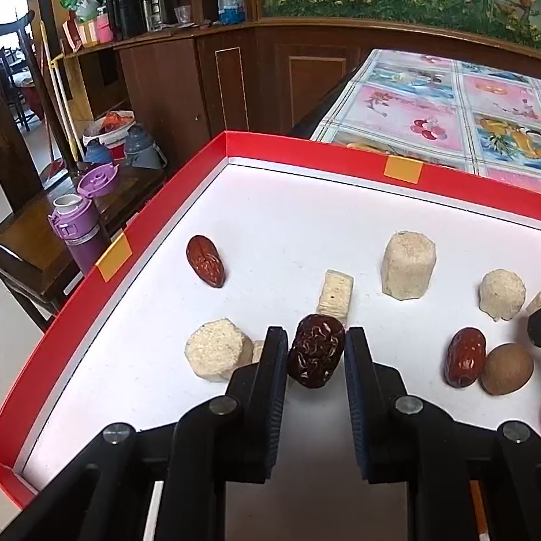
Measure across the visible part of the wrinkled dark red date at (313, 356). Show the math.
Real size ≈ 2.5 cm
Edges: (304, 386), (327, 316)
Size in pixels = √((327 − 304)² + (386 − 316)²) = 74 px
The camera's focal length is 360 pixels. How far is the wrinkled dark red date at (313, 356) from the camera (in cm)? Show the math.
Depth = focal length × real size / size in pixels = 360 × 2.5 / 74 = 12.2 cm
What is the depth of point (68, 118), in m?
1.50
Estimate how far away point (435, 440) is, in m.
0.06
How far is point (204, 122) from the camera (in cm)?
137.7
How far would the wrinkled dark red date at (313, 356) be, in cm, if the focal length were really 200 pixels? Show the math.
Depth = focal length × real size / size in pixels = 200 × 2.5 / 74 = 6.8 cm
